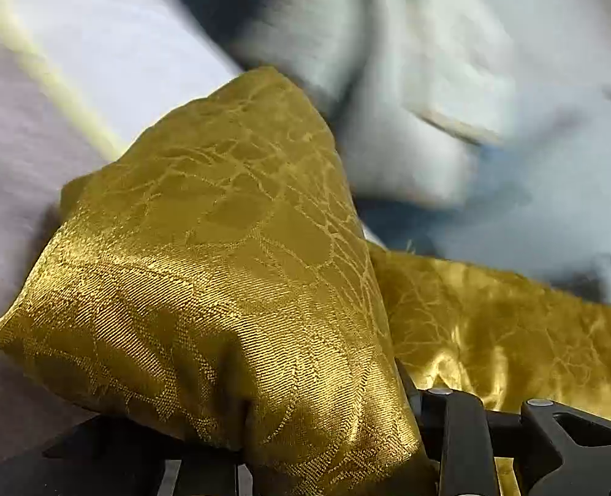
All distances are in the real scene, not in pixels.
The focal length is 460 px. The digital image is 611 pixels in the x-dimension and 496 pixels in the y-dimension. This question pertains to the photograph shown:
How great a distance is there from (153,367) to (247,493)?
26mm

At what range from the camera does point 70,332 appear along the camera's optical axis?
67 mm

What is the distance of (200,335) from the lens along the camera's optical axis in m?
0.070

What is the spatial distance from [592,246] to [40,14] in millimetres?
1392

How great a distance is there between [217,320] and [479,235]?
4.545ft

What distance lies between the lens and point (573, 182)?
1.137m

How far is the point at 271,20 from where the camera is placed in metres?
0.597

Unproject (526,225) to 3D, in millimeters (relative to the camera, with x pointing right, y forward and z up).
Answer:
(656, 1256, 73)

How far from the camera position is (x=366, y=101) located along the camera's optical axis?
1.926 feet

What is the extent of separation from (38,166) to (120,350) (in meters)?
0.229

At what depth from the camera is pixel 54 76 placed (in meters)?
0.262

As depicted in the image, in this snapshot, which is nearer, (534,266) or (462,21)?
(462,21)

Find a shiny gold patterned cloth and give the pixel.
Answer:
(220, 289)

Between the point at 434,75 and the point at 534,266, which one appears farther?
the point at 534,266

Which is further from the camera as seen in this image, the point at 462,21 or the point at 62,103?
the point at 462,21

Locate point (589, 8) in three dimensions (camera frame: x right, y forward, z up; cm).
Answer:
(74.5, 92.9, 65.6)

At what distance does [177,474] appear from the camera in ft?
0.229

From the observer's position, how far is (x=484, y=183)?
30.56 inches
